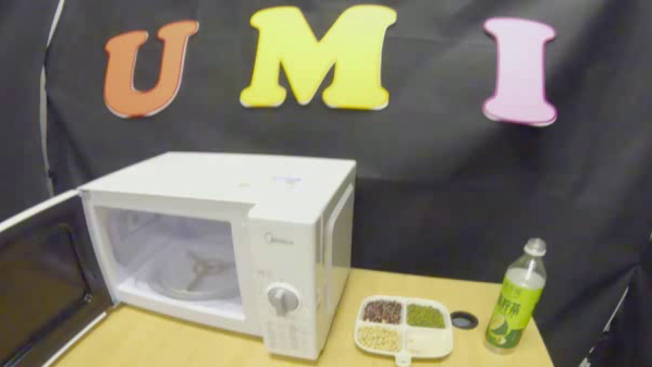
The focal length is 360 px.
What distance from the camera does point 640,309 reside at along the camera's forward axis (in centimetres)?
53.3

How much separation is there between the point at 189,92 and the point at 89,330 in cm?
64.4

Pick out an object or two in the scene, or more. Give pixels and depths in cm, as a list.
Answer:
- green bottle (515, 300): 40.3 cm
- white microwave (278, 203): 42.5 cm

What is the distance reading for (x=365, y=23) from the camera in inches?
27.30

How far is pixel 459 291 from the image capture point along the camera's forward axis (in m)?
0.635

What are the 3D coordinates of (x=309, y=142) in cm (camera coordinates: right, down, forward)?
(-3.7, -10.6, 77.7)

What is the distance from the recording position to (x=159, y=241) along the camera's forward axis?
0.631 metres

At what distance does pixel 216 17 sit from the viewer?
0.758 meters

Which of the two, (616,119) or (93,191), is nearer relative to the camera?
(93,191)

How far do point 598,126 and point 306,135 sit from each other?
0.659 metres

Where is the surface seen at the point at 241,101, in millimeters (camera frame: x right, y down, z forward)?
(-201, -223, 791)

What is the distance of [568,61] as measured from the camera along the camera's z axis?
0.584 meters

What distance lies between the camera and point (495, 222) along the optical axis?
70.2 cm

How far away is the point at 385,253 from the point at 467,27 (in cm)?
61.1

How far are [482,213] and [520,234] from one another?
0.358 ft

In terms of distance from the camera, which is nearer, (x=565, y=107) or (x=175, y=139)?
(x=565, y=107)

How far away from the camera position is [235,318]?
1.595 feet
